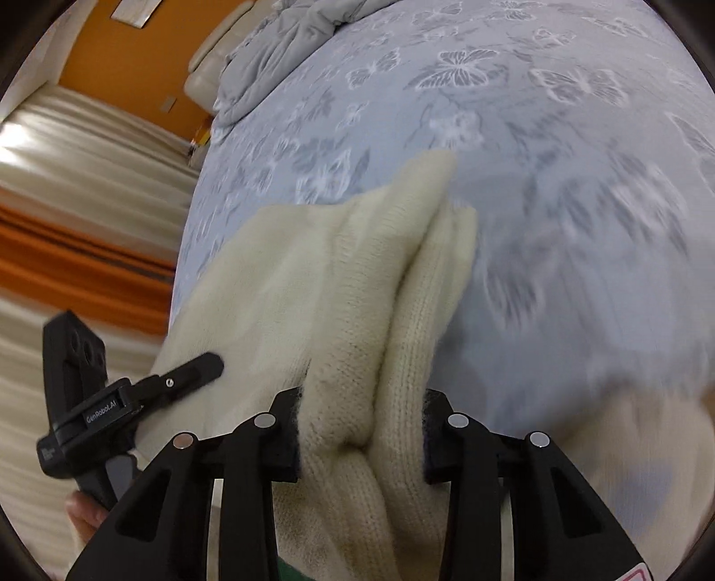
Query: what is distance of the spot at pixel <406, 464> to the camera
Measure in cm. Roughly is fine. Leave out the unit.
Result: 7
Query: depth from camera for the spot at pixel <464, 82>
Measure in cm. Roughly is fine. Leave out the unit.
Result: 25
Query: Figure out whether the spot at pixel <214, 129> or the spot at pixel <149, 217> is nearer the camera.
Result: spot at pixel <214, 129>
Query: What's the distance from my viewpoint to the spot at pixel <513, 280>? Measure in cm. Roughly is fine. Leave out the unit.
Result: 19
